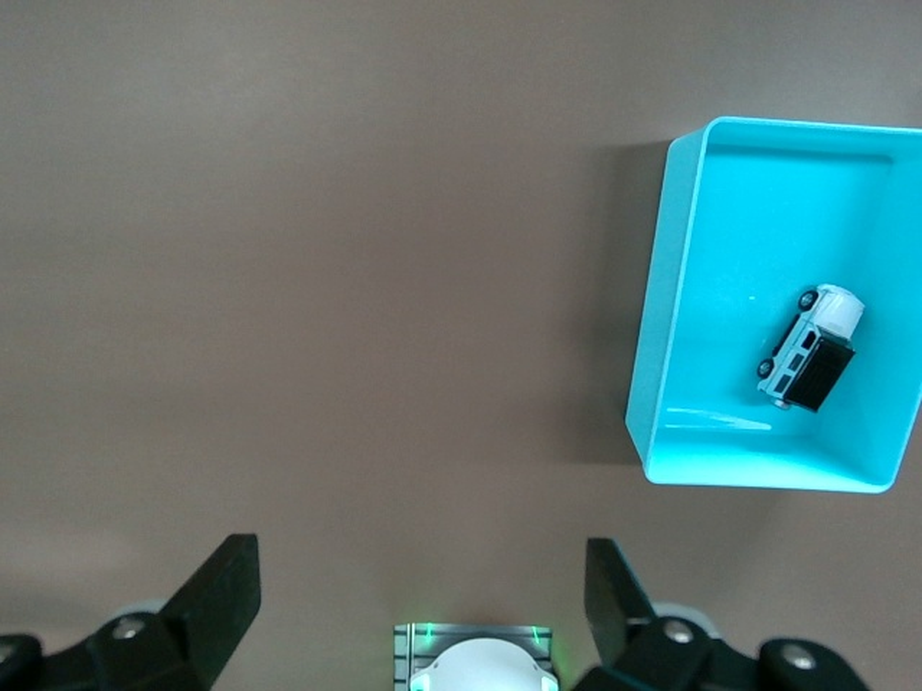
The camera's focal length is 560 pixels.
Depth of the toy at (804, 366) from the viewer?
(A) 208.6cm
(B) 106.6cm
(C) 54.5cm
Answer: C
Along whichever side is longest, how long is the toy at (804, 366)?
(A) 27.6cm
(B) 13.1cm
Answer: B
